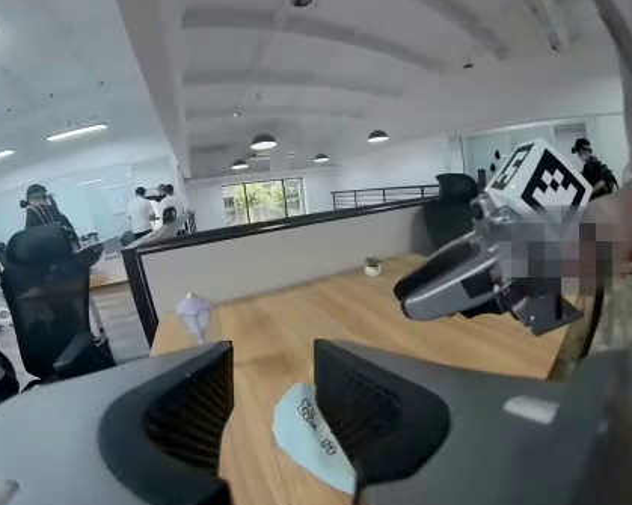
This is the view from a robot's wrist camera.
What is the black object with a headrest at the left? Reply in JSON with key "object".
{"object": "office chair"}
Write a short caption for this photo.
A gripper reaches over a wooden desk in a bright open office with people in the background.
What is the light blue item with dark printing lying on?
It is lying on the wooden desk.
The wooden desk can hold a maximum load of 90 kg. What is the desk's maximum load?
The desk's maximum load is 90 kg.
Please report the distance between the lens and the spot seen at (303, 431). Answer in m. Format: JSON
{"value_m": 0.28}
